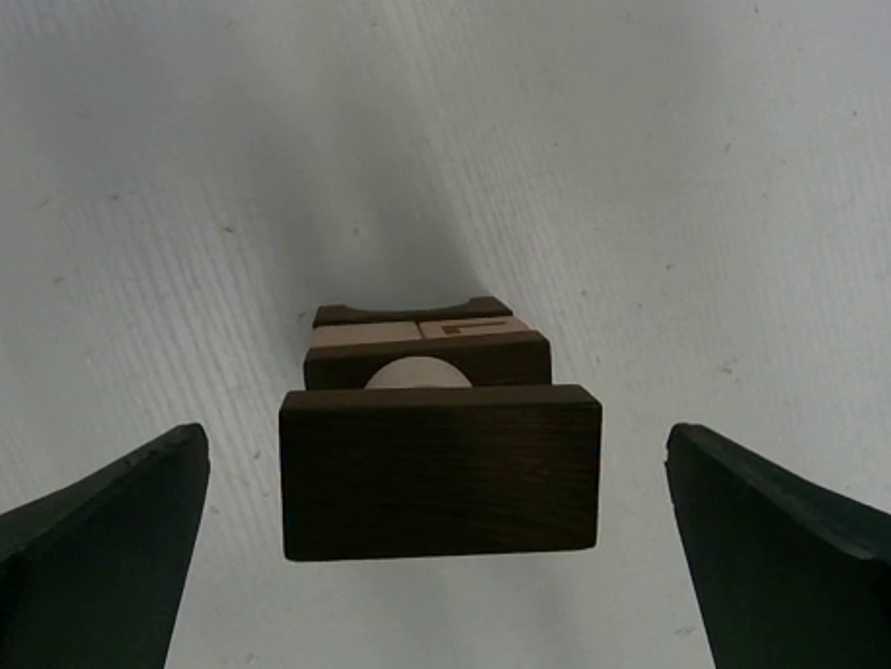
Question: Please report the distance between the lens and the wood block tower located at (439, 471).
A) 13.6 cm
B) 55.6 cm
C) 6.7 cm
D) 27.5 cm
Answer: A)

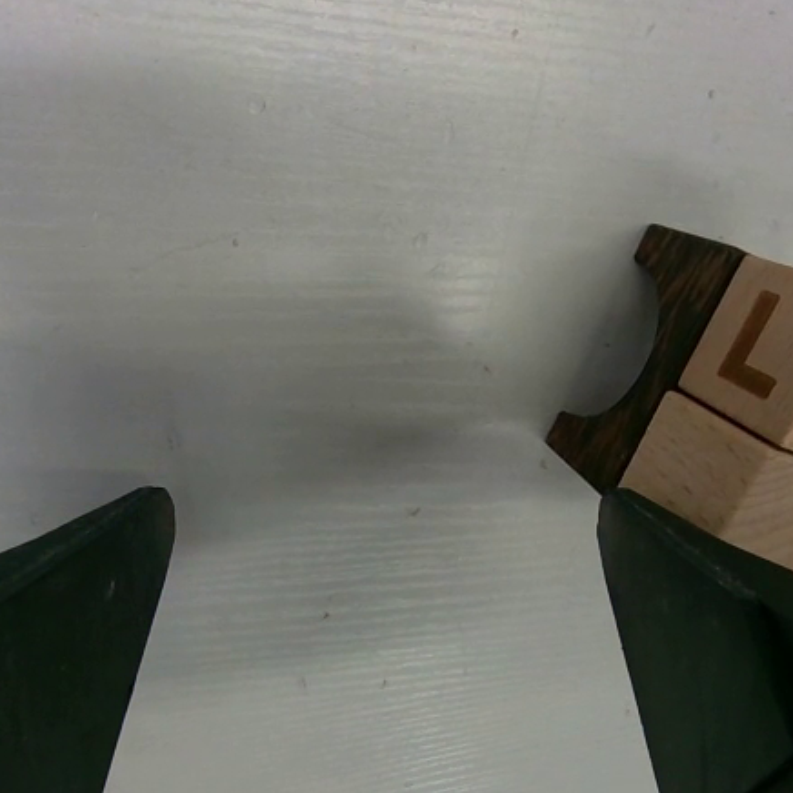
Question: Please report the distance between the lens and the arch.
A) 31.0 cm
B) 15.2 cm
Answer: B)

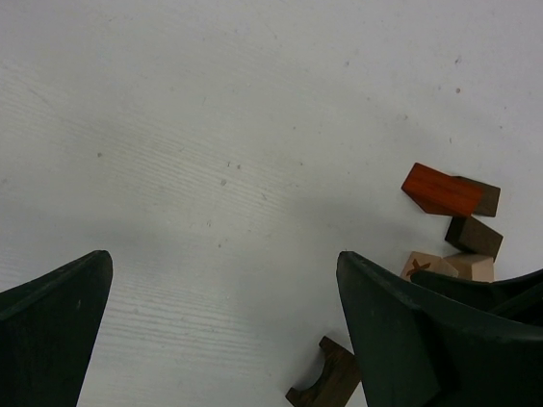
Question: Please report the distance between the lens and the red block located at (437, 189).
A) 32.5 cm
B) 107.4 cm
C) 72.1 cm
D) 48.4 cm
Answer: A)

